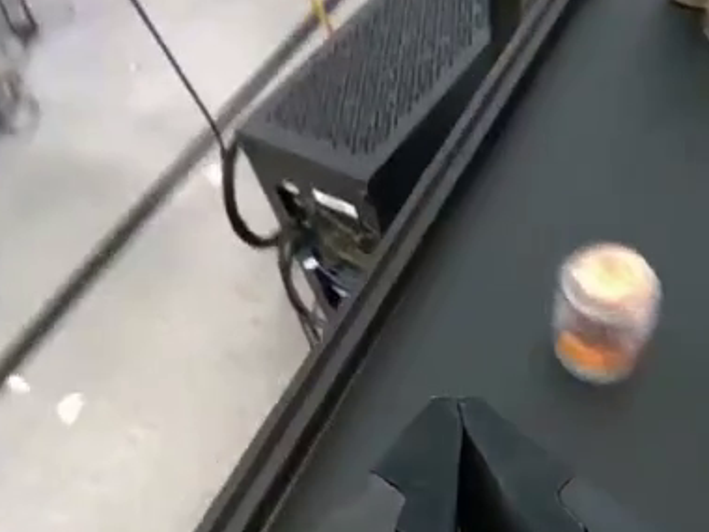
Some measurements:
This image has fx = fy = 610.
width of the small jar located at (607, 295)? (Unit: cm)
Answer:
4.3
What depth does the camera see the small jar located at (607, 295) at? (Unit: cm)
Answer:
24.6
